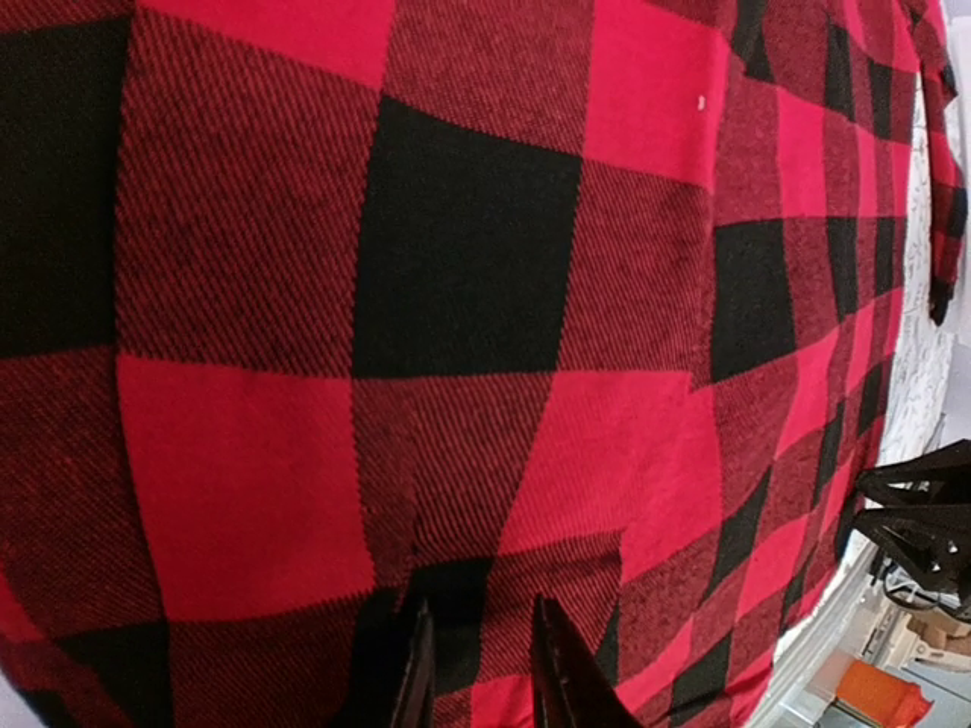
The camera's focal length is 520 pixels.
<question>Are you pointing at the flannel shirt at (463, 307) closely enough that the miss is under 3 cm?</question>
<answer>No.</answer>
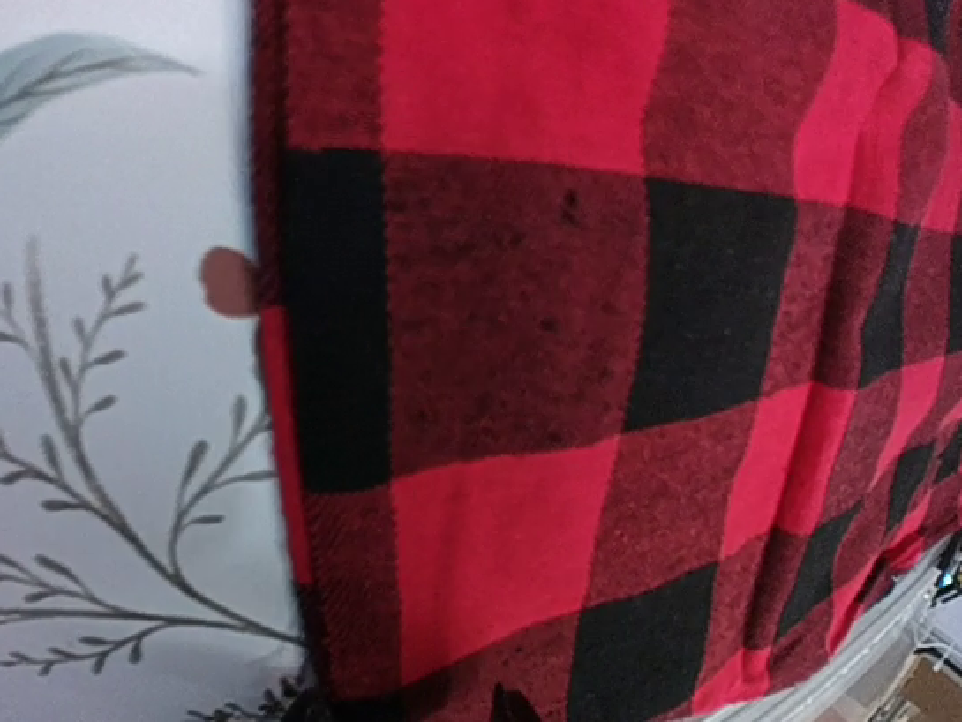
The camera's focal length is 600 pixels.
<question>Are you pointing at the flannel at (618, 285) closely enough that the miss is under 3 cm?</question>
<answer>No.</answer>
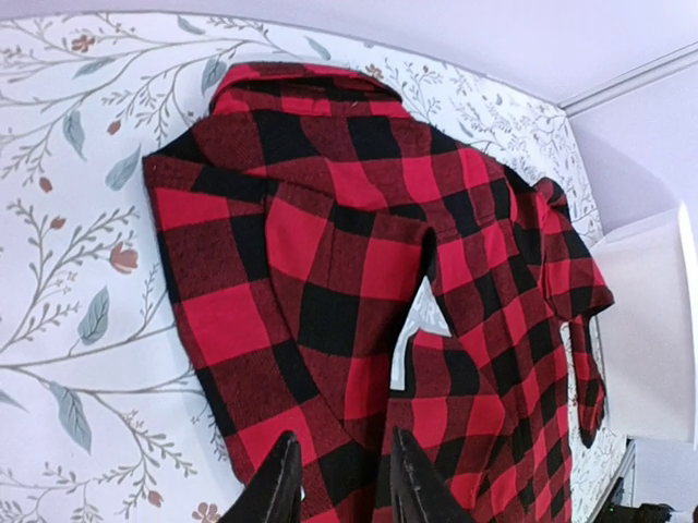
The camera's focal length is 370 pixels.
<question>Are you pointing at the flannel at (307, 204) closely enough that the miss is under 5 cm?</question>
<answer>Yes.</answer>
